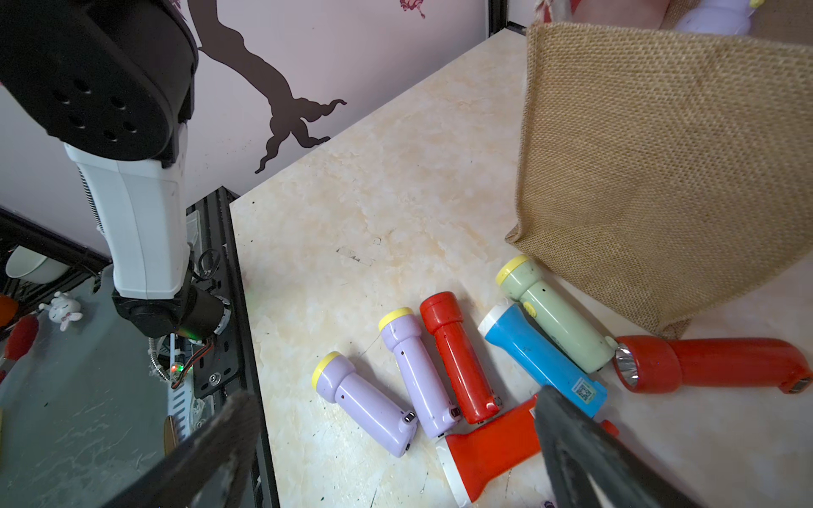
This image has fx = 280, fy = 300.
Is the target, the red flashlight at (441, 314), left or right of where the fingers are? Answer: Right.
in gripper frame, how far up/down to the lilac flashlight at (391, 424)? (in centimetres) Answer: 18.5 centimetres down.
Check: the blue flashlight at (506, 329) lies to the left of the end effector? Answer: No.
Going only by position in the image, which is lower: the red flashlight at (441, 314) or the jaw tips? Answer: The jaw tips.
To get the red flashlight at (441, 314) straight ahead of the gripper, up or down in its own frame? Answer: Down.
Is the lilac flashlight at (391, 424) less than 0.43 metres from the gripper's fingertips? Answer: Yes.
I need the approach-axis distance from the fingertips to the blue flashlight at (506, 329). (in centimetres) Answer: About 15.8 centimetres.
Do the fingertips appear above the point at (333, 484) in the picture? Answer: Yes.
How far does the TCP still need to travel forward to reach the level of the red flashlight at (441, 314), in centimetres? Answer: About 18.4 centimetres.
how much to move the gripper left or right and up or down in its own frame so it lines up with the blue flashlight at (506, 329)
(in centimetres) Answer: 10.9 centimetres right, 11.0 centimetres down.
